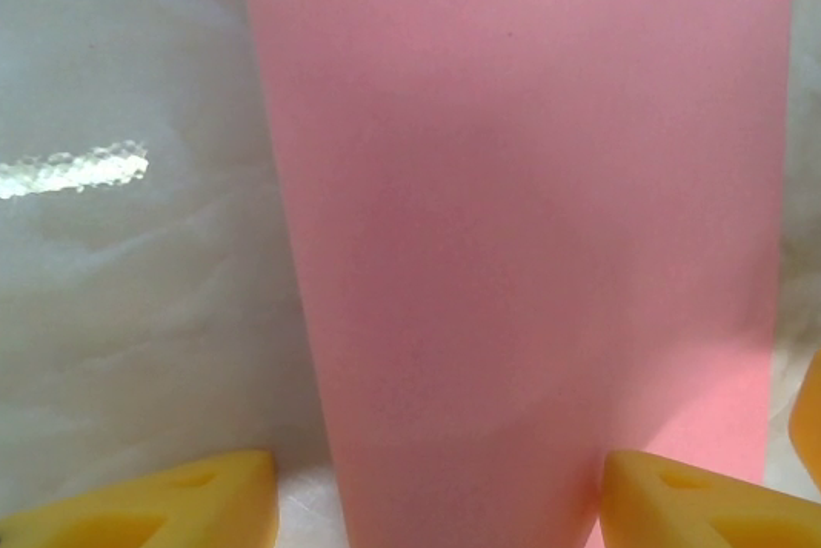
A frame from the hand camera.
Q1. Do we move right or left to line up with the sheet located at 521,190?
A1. Right.

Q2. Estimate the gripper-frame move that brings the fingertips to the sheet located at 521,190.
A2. Right by 0.012 m, up by 0.041 m and forward by 0.016 m.

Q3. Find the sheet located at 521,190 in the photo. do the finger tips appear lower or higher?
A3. Lower.

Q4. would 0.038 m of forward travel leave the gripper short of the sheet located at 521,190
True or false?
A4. False.

